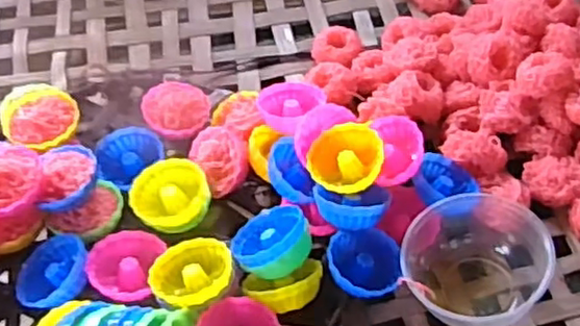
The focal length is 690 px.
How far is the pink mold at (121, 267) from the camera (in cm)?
56.1
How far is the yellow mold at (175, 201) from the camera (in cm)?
57.9
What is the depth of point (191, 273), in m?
0.518
